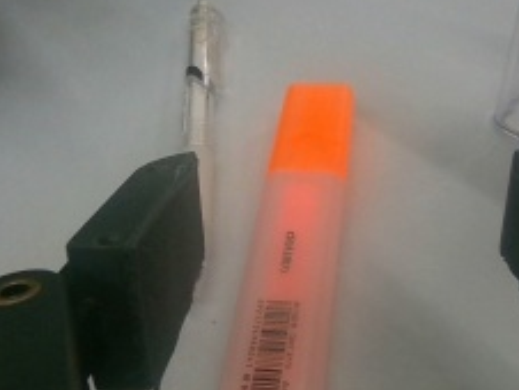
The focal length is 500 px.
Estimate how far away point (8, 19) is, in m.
0.244
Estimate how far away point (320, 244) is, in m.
0.135
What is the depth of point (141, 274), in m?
0.070
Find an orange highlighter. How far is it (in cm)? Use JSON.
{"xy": [274, 379], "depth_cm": 11.3}
